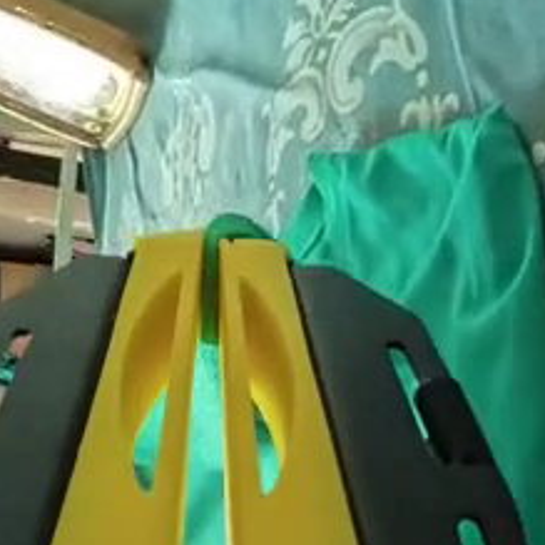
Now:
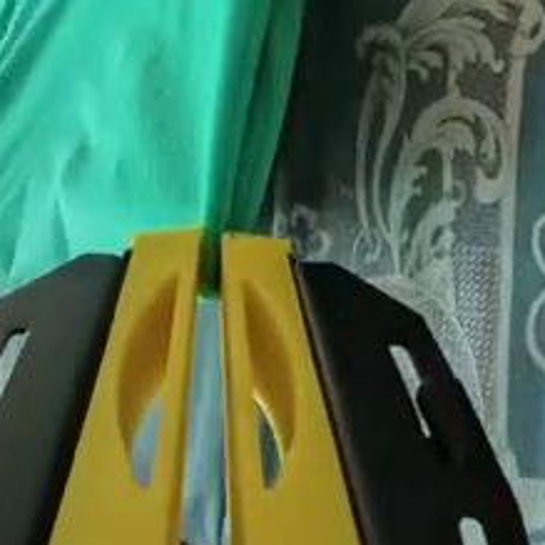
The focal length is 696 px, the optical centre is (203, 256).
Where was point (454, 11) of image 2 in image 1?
out of view
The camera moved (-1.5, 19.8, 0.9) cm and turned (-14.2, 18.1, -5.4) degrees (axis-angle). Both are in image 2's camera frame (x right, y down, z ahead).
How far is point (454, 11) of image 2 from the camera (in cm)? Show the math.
In image 1: out of view, so can't triangulate
Depth ≈ 25.8 cm
